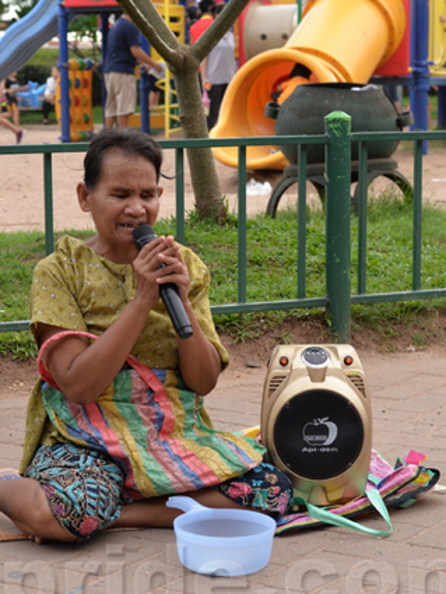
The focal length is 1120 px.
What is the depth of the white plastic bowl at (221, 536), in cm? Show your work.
Opposite edges: (166, 506), (275, 530)
Actual size ≈ 28.4 cm
Size in pixels = sqrt((275 - 166)^2 + (530 - 506)^2) = 112 px
Distance from the camera = focal length * actual size / size in pixels = 1120 * 28.4 / 112 = 284.0 cm
